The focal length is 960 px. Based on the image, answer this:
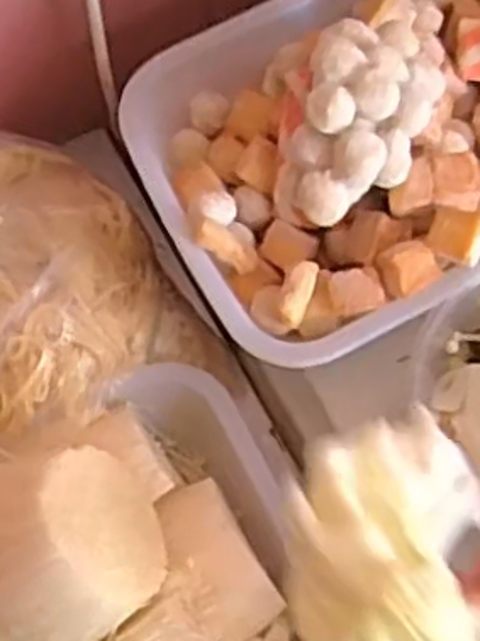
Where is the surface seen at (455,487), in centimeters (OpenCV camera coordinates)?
(7.3, 5.7, 32.7)

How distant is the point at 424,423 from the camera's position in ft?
1.111

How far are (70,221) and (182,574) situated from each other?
0.760 ft

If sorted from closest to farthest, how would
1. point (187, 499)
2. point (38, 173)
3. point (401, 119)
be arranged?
point (401, 119) < point (187, 499) < point (38, 173)

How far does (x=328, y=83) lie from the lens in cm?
47.1

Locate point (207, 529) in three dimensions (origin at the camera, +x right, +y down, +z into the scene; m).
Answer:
(-0.019, 0.120, 0.546)

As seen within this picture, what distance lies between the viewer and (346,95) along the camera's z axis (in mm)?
469

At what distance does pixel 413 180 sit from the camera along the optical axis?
0.503m

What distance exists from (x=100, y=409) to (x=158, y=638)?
0.466 feet

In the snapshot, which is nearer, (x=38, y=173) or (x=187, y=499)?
(x=187, y=499)

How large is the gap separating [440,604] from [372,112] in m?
0.260

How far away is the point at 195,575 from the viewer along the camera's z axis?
532 mm

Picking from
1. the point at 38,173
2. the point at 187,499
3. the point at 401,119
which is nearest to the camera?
the point at 401,119

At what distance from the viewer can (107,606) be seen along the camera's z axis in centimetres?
48.2

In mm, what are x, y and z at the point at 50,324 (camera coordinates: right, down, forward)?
(-114, 3, 571)

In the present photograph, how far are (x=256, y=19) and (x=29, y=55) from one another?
15.0 cm

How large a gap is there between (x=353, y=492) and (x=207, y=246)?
239 millimetres

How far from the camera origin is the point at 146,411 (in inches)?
23.70

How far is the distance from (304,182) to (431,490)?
0.208 metres

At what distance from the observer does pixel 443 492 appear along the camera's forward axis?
32.5 cm

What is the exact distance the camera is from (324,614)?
0.316 meters

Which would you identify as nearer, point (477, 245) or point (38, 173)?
point (477, 245)
